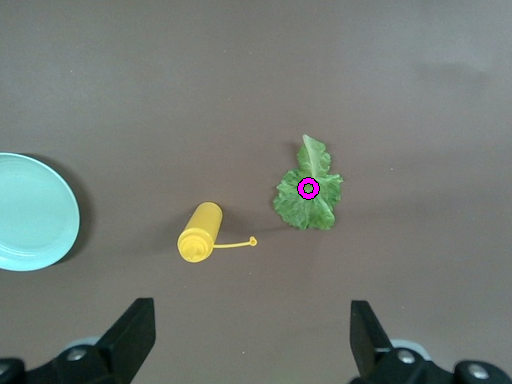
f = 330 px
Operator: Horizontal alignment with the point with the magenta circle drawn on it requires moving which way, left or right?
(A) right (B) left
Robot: A
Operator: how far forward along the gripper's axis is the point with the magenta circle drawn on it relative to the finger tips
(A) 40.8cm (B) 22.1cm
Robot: A
